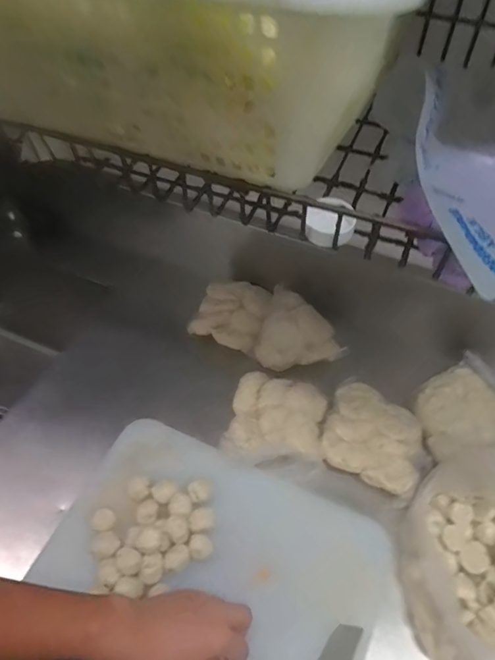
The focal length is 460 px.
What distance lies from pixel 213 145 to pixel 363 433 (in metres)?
0.476

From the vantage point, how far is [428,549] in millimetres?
544

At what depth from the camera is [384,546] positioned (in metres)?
0.586

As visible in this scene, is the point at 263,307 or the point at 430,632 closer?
the point at 430,632

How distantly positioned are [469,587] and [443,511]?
0.272 feet

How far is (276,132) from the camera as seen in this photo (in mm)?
273

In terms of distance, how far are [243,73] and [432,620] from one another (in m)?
0.589

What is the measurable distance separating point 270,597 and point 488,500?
0.952 feet

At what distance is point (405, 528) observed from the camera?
584 mm

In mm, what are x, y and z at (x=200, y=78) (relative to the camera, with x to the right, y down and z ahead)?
(-26, -141, 256)

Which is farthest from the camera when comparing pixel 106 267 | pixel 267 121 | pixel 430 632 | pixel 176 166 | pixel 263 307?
pixel 106 267

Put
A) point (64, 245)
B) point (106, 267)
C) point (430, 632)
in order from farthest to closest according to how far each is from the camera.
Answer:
1. point (106, 267)
2. point (64, 245)
3. point (430, 632)

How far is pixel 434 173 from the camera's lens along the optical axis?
0.964 ft

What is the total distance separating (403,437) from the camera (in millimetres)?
653

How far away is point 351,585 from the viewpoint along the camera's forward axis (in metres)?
0.561

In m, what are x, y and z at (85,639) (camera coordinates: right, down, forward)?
(-0.140, 0.267, 0.395)

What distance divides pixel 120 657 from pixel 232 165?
1.400ft

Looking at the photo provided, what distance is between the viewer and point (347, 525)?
23.63 inches

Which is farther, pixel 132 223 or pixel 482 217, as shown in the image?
pixel 132 223

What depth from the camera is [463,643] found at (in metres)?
0.504

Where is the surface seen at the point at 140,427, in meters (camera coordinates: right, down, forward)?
(-0.156, 0.141, 0.666)

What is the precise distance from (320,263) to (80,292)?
872 mm

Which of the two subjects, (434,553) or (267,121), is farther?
(434,553)
